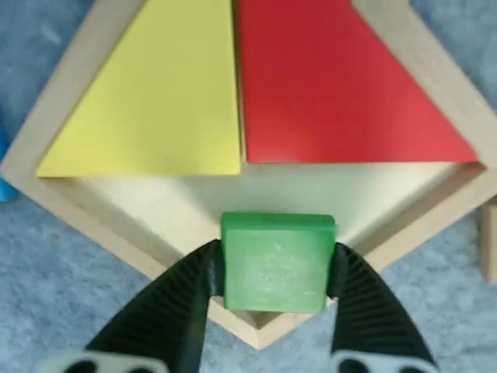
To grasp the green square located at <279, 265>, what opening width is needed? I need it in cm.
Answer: 3.4
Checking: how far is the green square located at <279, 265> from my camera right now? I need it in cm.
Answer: 11.2
